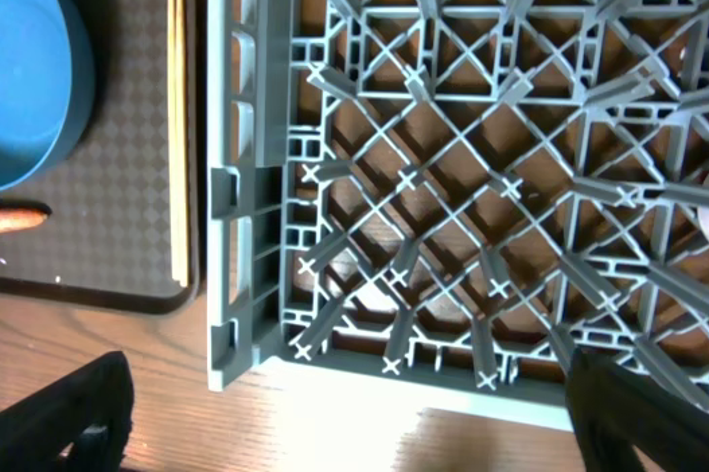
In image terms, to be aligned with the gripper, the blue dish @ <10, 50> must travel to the right.
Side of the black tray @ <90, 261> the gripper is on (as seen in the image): right
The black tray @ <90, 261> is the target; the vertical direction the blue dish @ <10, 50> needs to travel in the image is down.
